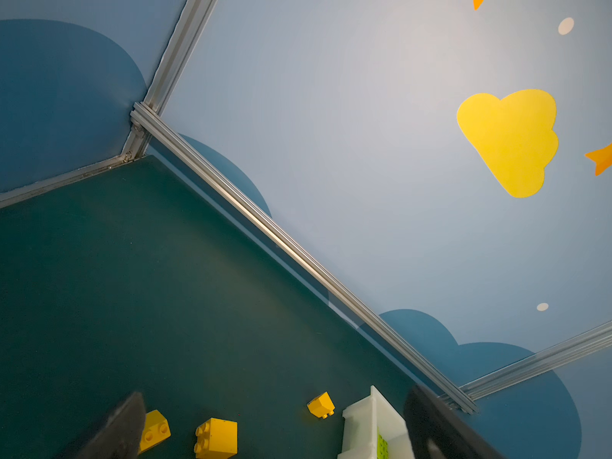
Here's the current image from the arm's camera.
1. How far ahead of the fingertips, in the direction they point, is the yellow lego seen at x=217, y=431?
Something like 12.1 centimetres.
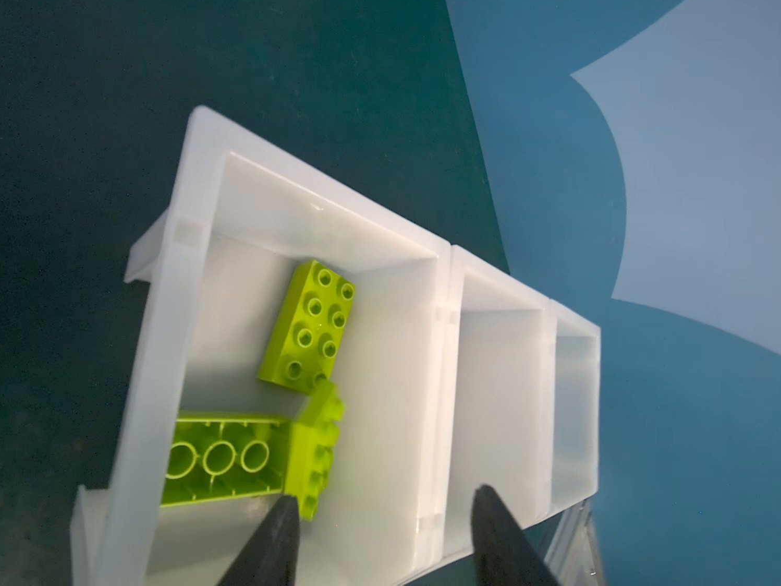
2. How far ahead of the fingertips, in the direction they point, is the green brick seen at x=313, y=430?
Something like 6.1 centimetres.
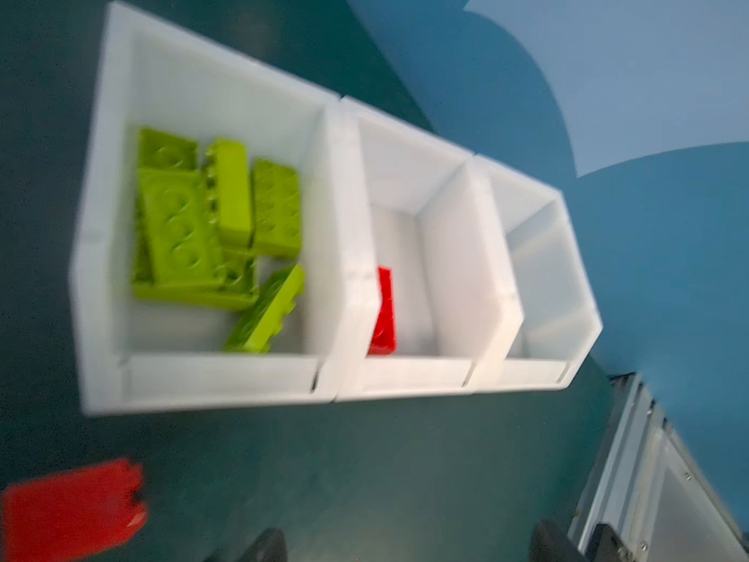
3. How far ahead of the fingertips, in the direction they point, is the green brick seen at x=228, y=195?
Something like 17.0 centimetres.
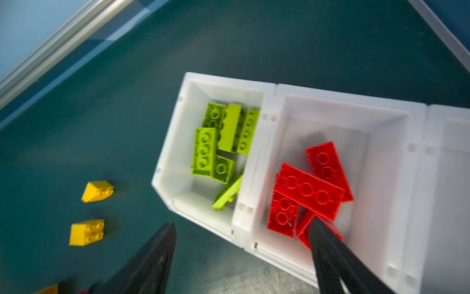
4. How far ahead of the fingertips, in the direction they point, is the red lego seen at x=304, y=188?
Something like 7.3 centimetres.
